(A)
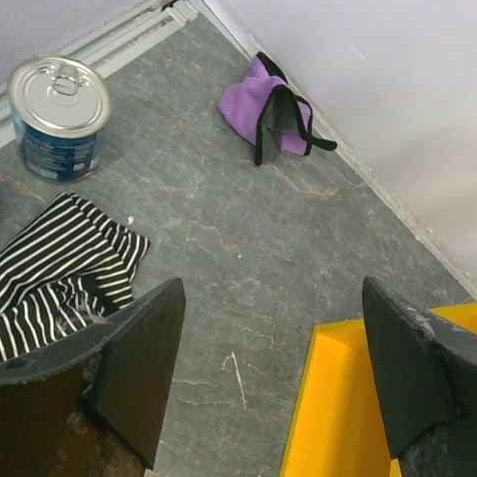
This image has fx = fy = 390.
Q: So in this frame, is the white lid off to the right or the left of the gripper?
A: left
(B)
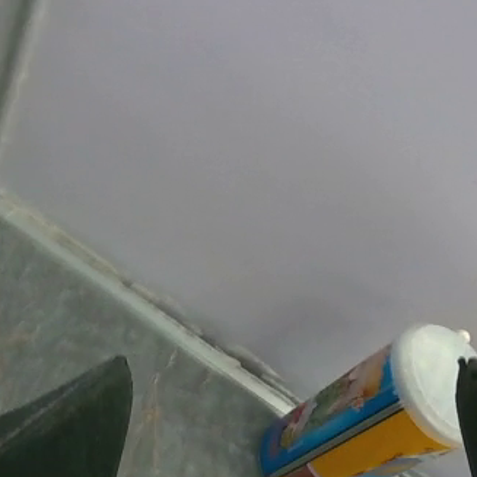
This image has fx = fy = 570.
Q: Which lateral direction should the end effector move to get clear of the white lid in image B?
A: left
